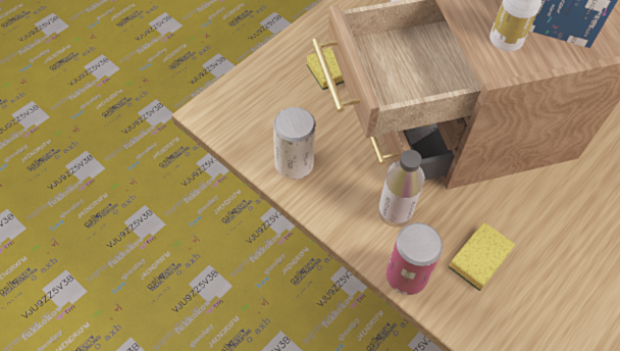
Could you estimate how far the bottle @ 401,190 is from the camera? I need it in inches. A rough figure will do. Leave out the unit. 37
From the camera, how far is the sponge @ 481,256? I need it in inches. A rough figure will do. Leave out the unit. 39
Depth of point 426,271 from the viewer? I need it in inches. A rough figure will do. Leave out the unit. 36
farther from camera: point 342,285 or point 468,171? point 342,285
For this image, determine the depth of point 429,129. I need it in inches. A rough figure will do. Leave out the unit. 44
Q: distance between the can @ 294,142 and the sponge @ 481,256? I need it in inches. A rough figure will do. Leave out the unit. 13
